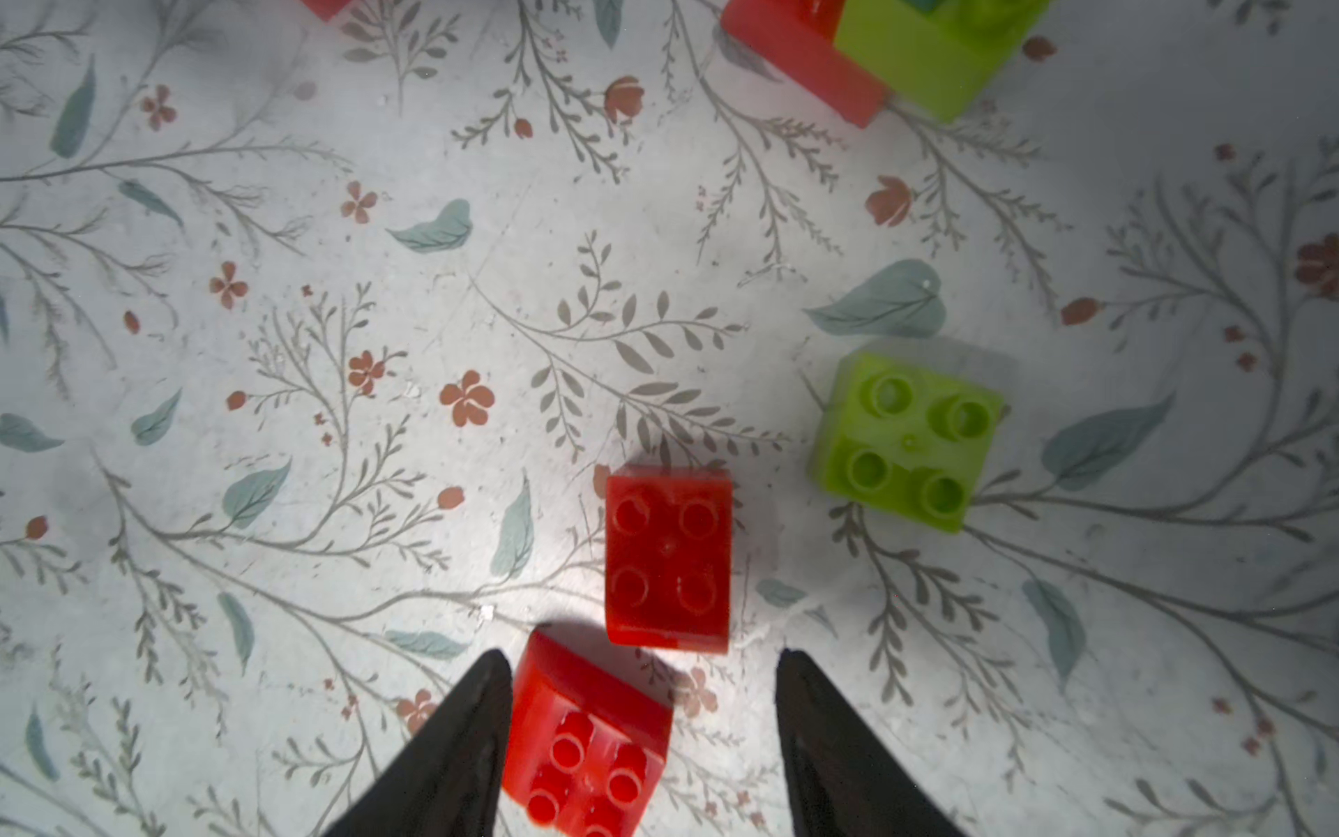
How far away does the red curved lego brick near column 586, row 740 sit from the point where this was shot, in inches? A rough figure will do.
roughly 5 inches

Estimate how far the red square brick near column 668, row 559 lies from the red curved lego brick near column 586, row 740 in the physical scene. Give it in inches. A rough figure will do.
roughly 2 inches

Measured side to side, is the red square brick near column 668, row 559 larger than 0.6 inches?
yep

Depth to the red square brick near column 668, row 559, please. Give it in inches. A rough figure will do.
roughly 5 inches

